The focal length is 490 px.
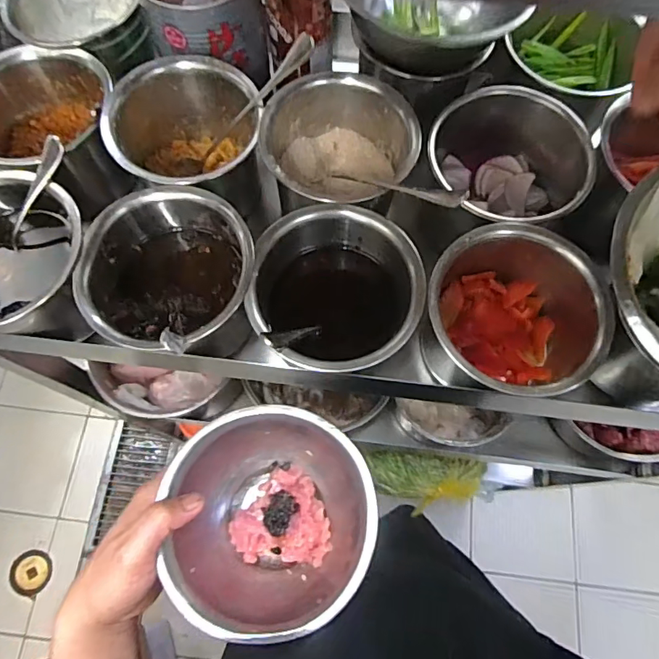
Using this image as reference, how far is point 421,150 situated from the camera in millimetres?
366

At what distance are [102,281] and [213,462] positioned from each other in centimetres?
15.7

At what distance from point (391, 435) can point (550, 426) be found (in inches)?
8.88

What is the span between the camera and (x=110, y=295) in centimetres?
35.4

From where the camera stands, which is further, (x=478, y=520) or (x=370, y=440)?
(x=478, y=520)

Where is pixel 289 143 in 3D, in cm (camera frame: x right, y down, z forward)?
(-3.4, -15.9, 42.1)

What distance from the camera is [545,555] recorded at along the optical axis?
4.682ft

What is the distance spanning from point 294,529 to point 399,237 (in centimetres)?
22.8

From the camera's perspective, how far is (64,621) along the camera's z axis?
1.080 feet

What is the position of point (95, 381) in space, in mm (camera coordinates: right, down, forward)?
(-283, 63, 595)

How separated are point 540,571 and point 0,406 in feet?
5.518

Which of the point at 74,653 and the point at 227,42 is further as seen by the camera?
the point at 227,42

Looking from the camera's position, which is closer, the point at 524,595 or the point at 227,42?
the point at 227,42

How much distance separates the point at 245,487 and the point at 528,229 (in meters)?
0.294

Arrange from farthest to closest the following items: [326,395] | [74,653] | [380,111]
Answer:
[326,395], [380,111], [74,653]

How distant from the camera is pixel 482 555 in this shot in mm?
1443

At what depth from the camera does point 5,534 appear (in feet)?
4.621

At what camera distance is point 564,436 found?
27.29 inches

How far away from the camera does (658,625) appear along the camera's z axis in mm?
1403

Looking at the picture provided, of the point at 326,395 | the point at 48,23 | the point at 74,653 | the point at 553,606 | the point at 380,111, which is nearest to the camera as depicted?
the point at 74,653

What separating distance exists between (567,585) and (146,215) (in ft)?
5.051

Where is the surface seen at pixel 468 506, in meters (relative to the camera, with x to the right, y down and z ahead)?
(0.411, 0.523, 1.457)

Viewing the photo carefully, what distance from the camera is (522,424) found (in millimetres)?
710
